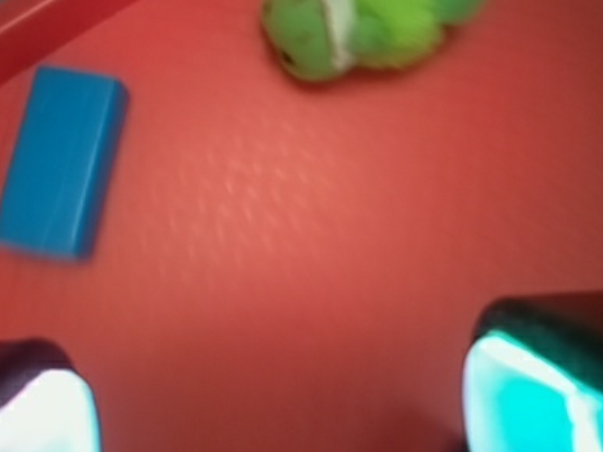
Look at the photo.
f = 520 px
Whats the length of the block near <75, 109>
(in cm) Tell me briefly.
Roughly 5.9 centimetres at its longest.
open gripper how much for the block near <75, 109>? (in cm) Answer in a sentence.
I'd estimate 3.0 centimetres.
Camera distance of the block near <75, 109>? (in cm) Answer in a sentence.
I'd estimate 16.3 centimetres.
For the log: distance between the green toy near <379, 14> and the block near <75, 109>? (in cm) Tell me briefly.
Estimated: 10.1 centimetres.
